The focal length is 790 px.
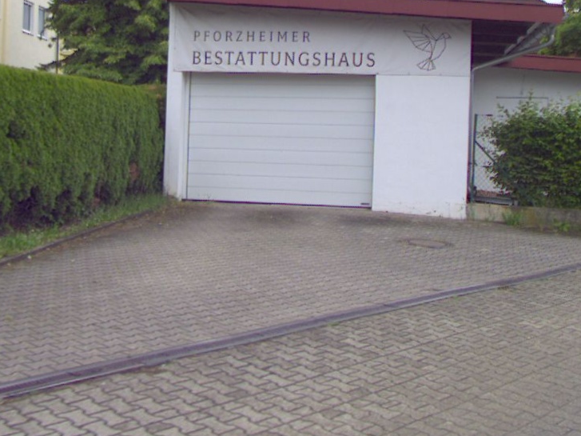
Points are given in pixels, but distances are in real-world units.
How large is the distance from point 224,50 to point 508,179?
5.78 meters

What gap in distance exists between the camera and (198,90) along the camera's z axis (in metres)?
15.7

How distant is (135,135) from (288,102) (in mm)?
3442

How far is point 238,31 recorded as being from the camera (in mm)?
15199

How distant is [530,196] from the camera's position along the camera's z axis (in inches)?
599

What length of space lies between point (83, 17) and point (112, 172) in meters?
13.2

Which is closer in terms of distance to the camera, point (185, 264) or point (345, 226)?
point (185, 264)

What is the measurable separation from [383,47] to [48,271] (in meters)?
9.02

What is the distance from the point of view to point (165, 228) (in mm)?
11266

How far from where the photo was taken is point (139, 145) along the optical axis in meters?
13.6

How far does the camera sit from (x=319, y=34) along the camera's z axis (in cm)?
1507

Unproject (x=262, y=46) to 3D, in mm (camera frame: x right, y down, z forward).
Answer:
(-557, -3178, 15152)

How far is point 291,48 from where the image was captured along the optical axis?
15104mm

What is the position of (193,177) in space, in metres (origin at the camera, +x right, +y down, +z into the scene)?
(-1.97, -0.79, 15.80)

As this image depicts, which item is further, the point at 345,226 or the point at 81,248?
the point at 345,226

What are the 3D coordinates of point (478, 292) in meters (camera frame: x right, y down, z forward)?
(1.82, 0.69, 8.30)

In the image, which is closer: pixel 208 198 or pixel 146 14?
pixel 208 198

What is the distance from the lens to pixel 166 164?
15.5 metres

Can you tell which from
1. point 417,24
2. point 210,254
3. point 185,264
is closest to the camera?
point 185,264

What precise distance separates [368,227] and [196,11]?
562 centimetres

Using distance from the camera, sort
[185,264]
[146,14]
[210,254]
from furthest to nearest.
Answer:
1. [146,14]
2. [210,254]
3. [185,264]

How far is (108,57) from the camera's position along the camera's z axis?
23.1 m

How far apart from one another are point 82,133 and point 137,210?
2.41 meters
